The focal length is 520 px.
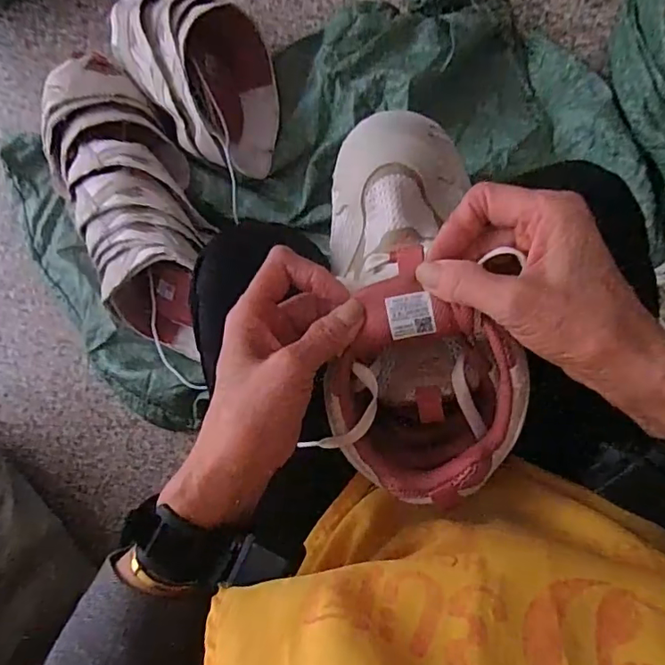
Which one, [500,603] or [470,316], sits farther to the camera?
[470,316]

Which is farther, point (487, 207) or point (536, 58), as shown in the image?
point (536, 58)

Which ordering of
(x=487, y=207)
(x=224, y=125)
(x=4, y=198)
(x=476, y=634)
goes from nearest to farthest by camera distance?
(x=476, y=634) → (x=487, y=207) → (x=224, y=125) → (x=4, y=198)

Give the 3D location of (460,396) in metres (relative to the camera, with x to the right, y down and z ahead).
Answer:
(0.081, 0.041, 0.320)

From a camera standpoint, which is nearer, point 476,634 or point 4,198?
point 476,634

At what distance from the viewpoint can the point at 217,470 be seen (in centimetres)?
25.3

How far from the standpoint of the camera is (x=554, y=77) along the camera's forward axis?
73.1 centimetres

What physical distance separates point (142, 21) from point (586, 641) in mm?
785

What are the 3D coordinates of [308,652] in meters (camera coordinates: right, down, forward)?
(-0.010, 0.133, 0.200)

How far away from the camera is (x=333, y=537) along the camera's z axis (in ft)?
1.104

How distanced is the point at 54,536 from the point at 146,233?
0.426 m

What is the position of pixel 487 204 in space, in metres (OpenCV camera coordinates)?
(0.082, -0.065, 0.278)

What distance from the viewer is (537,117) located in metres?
0.741

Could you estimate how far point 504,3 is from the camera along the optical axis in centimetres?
75.1

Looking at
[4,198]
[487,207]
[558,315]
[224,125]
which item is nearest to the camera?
[558,315]

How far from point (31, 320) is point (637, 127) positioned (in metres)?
0.896

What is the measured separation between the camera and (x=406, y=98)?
0.723 metres

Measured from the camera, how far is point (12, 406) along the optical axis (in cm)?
80.2

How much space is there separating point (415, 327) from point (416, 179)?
0.112 metres

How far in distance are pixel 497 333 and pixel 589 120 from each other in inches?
22.42

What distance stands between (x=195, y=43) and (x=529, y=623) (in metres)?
0.738

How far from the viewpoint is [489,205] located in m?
0.277

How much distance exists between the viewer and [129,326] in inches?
28.90
